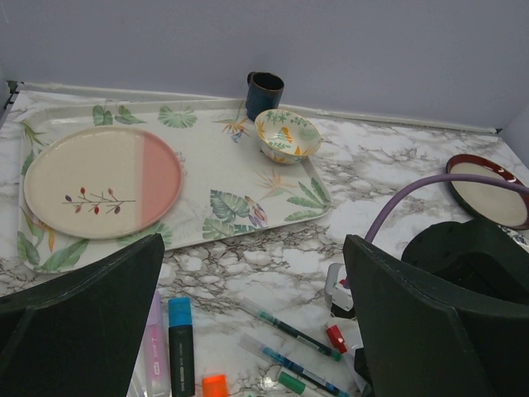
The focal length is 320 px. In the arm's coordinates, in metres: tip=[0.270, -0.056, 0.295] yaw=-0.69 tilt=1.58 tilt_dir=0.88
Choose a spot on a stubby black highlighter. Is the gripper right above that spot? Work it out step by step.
Stubby black highlighter: at (180, 322)
Where the gripper would land: (206, 375)
Gap right in the image: about -0.035 m
Gap up in the image: about 0.052 m
Image right, in the arm's axes = (cos(yaw), sin(yaw)) = (cos(-0.69), sin(-0.69)) = (0.771, -0.637)
Image up, in the arm's axes = (-sin(yaw), cos(yaw)) = (0.637, 0.771)
Move = gap right * image right + gap up * image up = -0.035 * (0.771, -0.637) + 0.052 * (0.637, 0.771) = (0.006, 0.062) m
Target = tip + move = (0.270, -0.056) + (0.006, 0.062) = (0.276, 0.006) m
Distance to move = sqrt(0.006^2 + 0.062^2) = 0.062 m
Lined up (within 0.02 m)? 0.062 >= 0.02, so no
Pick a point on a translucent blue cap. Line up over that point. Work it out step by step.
Translucent blue cap: at (178, 305)
Where the gripper would land: (206, 375)
Gap right in the image: about -0.041 m
Gap up in the image: about 0.072 m
Image right, in the arm's axes = (cos(yaw), sin(yaw)) = (cos(-0.69), sin(-0.69)) = (0.771, -0.637)
Image up, in the arm's axes = (-sin(yaw), cos(yaw)) = (0.637, 0.771)
Move = gap right * image right + gap up * image up = -0.041 * (0.771, -0.637) + 0.072 * (0.637, 0.771) = (0.014, 0.082) m
Target = tip + move = (0.270, -0.056) + (0.014, 0.082) = (0.284, 0.026) m
Distance to move = sqrt(0.014^2 + 0.082^2) = 0.083 m
Lined up to begin with (within 0.02 m)? 0.083 >= 0.02, so no
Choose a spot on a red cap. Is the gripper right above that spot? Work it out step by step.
Red cap: at (333, 332)
Where the gripper would land: (206, 375)
Gap right in the image: about 0.155 m
Gap up in the image: about 0.057 m
Image right, in the arm's axes = (cos(yaw), sin(yaw)) = (cos(-0.69), sin(-0.69)) = (0.771, -0.637)
Image up, in the arm's axes = (-sin(yaw), cos(yaw)) = (0.637, 0.771)
Move = gap right * image right + gap up * image up = 0.155 * (0.771, -0.637) + 0.057 * (0.637, 0.771) = (0.156, -0.055) m
Target = tip + move = (0.270, -0.056) + (0.156, -0.055) = (0.426, -0.111) m
Distance to move = sqrt(0.156^2 + (-0.055)^2) = 0.165 m
Lined up (within 0.02 m)? 0.165 >= 0.02, so no
